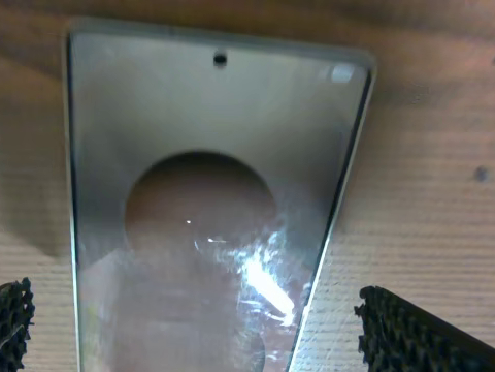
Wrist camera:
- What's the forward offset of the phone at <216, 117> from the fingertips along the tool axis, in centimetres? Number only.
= 2.6
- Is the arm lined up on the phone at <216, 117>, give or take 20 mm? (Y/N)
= N
